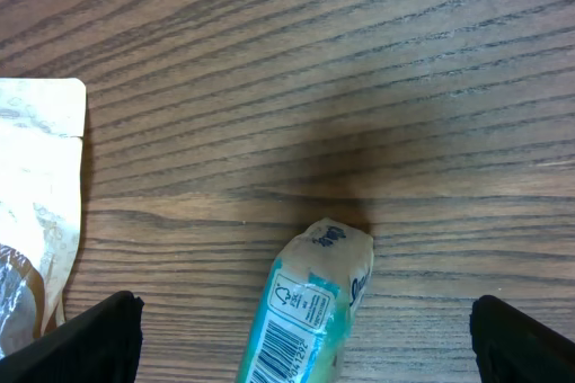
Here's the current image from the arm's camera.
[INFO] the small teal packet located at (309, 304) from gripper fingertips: 0.6cm
